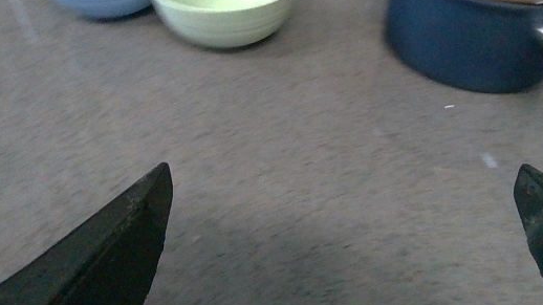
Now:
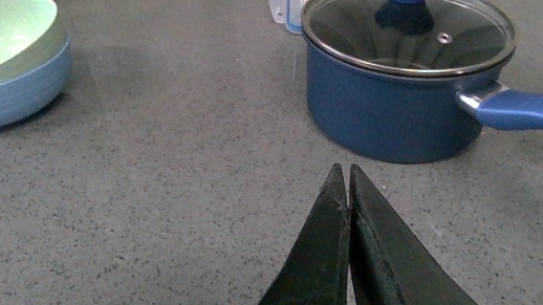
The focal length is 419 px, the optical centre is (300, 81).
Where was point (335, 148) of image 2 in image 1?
[407, 70]
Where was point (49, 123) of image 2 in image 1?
[151, 21]
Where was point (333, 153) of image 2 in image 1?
[404, 74]
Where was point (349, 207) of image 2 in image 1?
on the gripper
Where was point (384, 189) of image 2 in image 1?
[450, 108]
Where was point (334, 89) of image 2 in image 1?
[415, 11]
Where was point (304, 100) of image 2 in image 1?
[380, 28]
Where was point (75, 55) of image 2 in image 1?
out of view
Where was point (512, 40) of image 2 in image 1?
out of view
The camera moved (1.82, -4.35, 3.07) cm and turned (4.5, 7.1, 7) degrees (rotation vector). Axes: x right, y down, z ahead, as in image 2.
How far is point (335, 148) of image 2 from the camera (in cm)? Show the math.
Same point in image 1: (407, 70)
Lens distortion: small
Without the rotation = (407, 70) rotated by (-4.5, -7.1, -7) degrees = (353, 93)
Shift in y = 93 - 148 = -55 px
Pixels from centre = 93 - 81 = 12 px
Depth = (focal length * move down - pixels from centre * move ahead) / shift = (419 * (-4.35) - 12 * 3.07) / (-55) = (-1822.65 - 36.84) / (-55) = -1859.49 / (-55) = 33.8 cm
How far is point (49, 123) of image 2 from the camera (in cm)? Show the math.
Same point in image 1: (151, 21)
Lens distortion: small
Without the rotation = (151, 21) rotated by (-4.5, -7.1, -7) degrees = (86, 75)
Shift in y = 75 - 123 = -48 px
Pixels from centre = 75 - 81 = -6 px
Depth = (focal length * move down - pixels from centre * move ahead) / shift = (419 * (-4.35) - (-6) * 3.07) / (-48) = (-1822.65 - (-18.42)) / (-48) = -1804.23 / (-48) = 37.6 cm
